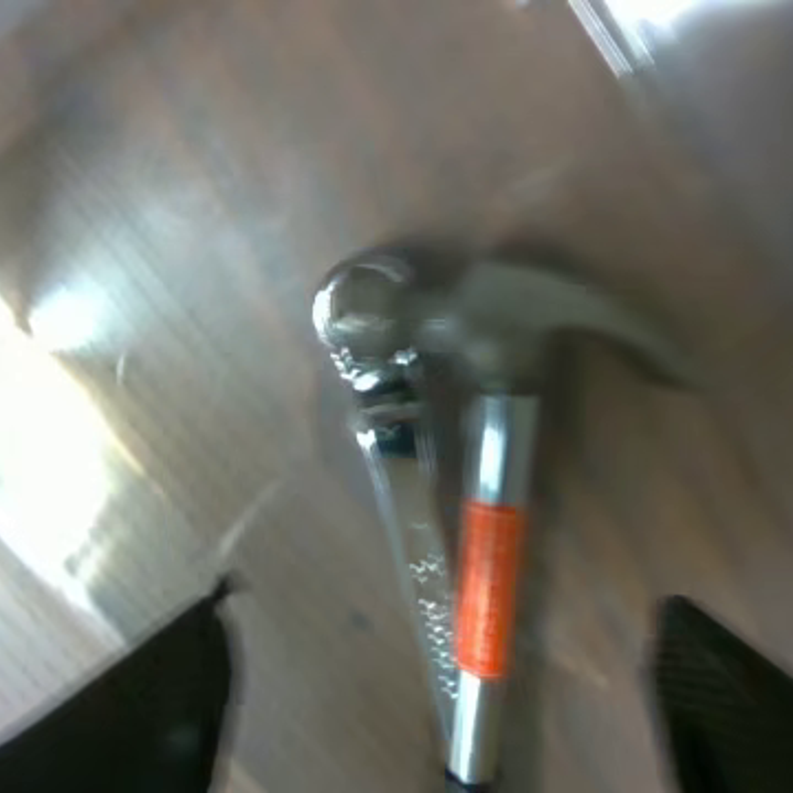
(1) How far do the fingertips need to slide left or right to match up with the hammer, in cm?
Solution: 1.1cm to the right.
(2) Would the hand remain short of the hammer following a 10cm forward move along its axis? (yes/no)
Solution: No.
